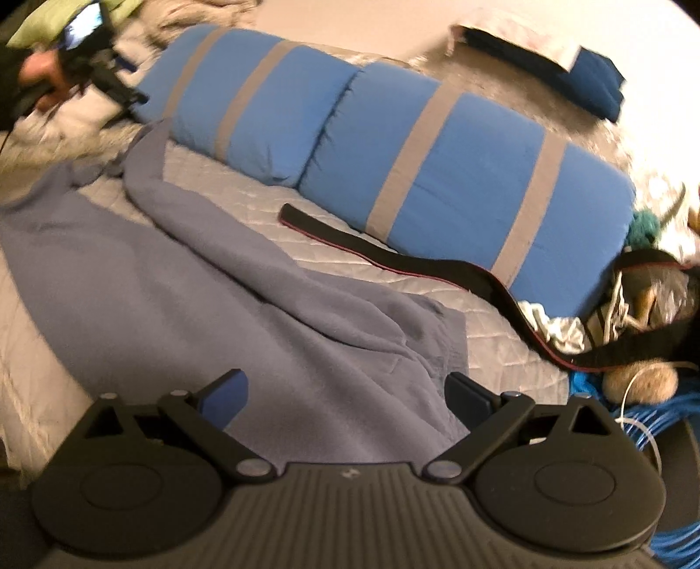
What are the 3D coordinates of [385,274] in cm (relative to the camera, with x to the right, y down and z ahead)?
(5.5, -3.1, 47.4)

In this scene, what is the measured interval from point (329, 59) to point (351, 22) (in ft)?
1.26

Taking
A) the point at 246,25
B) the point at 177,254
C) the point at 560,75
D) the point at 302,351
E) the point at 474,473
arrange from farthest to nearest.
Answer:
the point at 246,25, the point at 560,75, the point at 177,254, the point at 302,351, the point at 474,473

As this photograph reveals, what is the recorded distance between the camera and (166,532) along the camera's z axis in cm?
3.6

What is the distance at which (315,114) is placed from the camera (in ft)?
1.88

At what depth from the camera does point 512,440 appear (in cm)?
7.0

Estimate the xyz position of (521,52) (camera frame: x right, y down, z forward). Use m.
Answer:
(0.331, -0.461, 0.420)

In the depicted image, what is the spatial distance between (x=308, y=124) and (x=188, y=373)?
0.53 m

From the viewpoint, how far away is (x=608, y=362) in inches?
13.78

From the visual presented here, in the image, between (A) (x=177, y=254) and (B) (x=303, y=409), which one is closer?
(B) (x=303, y=409)

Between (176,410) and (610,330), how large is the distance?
0.54m

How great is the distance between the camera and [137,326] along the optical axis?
235 mm

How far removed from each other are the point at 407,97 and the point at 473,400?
0.55 metres

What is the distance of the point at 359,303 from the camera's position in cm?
33.7

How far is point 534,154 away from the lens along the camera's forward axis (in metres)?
0.43

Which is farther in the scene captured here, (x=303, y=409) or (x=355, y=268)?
(x=355, y=268)

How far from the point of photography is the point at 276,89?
0.56 m

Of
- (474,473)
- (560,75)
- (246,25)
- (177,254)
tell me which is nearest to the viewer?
(474,473)

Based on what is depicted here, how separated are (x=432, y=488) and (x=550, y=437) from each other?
3.4 cm

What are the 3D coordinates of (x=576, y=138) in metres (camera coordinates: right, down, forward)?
(0.463, -0.317, 0.478)

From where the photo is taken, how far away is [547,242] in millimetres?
440

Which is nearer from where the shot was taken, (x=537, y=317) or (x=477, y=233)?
(x=537, y=317)

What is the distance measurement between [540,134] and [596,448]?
565 millimetres
